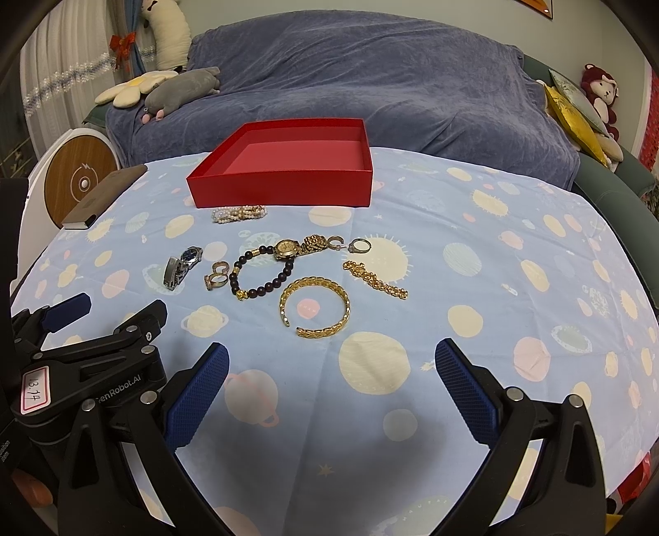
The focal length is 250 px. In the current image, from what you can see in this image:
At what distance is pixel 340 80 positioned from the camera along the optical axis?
0.93m

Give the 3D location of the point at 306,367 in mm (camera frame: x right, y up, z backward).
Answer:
(-17, -72, -174)

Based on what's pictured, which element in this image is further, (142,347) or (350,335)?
(350,335)

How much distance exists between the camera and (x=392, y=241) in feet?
0.87

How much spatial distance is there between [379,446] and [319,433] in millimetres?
40

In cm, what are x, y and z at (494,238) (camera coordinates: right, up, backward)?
(20.7, 3.7, -27.0)

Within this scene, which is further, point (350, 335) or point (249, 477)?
point (350, 335)

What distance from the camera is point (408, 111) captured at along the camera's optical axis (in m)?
0.73

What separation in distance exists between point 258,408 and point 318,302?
0.332 feet

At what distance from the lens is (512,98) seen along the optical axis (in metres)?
0.81

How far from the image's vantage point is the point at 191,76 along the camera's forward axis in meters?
0.85

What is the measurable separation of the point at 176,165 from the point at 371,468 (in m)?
0.58

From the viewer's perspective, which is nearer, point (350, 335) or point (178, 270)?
point (350, 335)

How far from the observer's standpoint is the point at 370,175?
0.27m

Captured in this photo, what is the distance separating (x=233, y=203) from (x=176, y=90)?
1.08 metres

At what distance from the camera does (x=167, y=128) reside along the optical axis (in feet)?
2.63

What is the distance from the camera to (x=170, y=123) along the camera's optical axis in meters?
0.80
